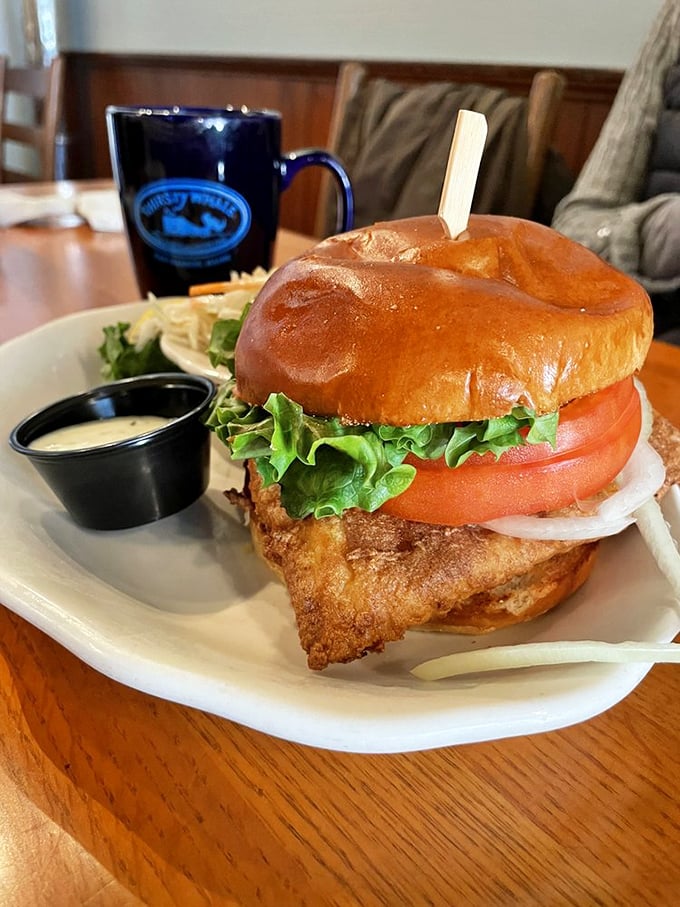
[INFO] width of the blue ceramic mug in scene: 7 cm
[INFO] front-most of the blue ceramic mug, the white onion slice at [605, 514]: The white onion slice
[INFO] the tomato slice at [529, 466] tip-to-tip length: 8 cm
